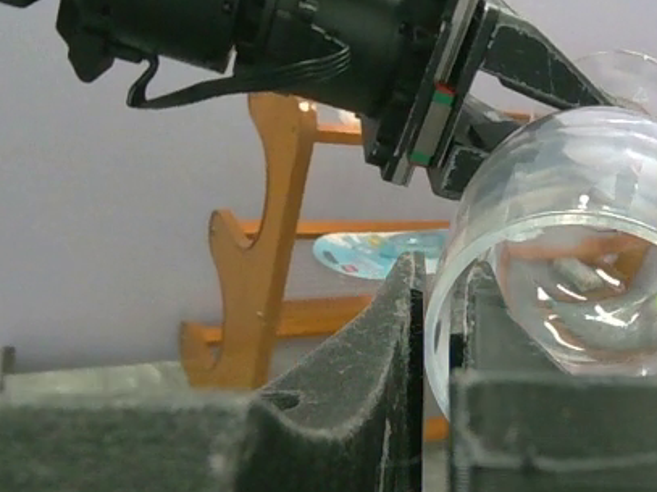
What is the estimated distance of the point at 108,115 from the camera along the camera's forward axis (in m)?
0.60

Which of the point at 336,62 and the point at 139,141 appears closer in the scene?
the point at 336,62

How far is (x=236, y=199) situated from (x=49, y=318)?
18.5cm

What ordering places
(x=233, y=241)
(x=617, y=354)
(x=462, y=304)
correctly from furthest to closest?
(x=233, y=241), (x=617, y=354), (x=462, y=304)

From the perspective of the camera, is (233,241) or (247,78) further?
(233,241)

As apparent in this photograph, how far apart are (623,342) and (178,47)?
6.93 inches

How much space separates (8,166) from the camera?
596 millimetres

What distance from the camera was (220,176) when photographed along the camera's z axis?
649mm

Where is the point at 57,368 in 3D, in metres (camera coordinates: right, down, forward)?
(-0.233, 0.106, 0.690)

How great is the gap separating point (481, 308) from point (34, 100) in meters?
0.54

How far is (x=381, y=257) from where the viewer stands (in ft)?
1.97

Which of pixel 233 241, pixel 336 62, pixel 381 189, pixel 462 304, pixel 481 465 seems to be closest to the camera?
pixel 481 465

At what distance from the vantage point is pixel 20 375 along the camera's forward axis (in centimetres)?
64.9

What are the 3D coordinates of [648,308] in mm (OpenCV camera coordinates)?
(69, 14, 143)

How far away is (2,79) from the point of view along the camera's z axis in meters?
0.56

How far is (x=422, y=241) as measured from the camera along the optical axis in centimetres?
63.0

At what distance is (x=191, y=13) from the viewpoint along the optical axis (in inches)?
9.34

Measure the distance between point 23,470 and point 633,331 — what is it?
0.442 ft

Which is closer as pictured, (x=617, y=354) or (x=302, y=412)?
(x=302, y=412)

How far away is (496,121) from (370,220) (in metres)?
0.46

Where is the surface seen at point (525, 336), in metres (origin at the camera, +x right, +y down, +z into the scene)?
(0.027, 0.013, 0.096)

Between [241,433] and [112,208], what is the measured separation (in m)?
0.63

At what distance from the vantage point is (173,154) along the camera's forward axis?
62.7cm
